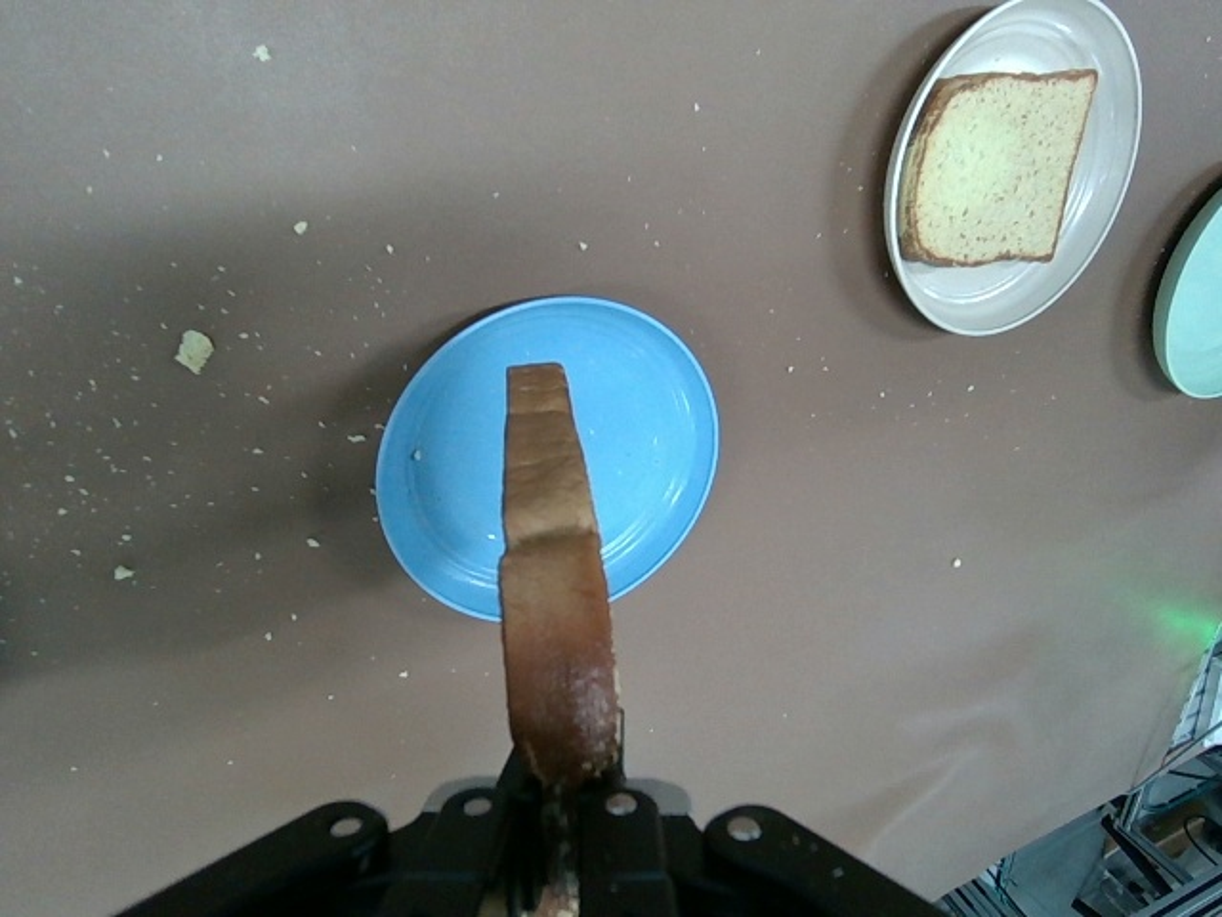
Is the slice wider than 0.04 m in width? -> No
In comparison to the blue plate located at (659, 430), how is the slice placed relative to the camera: closer or farther? -> Closer
In screen terms, is the slice up or down from the blue plate located at (659, 430)? -> Down
